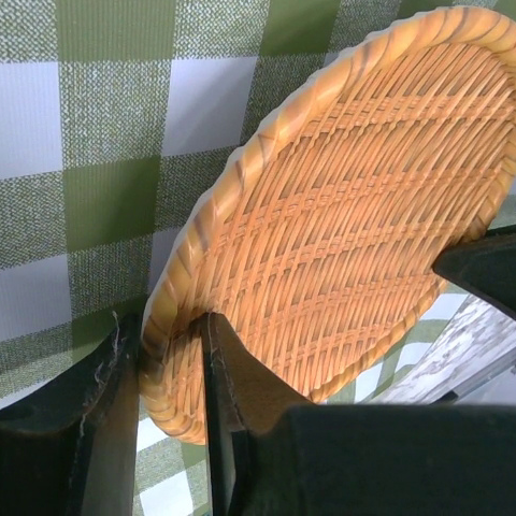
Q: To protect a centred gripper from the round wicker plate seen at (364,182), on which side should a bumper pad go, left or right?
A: right
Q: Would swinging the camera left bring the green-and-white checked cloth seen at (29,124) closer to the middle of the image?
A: yes
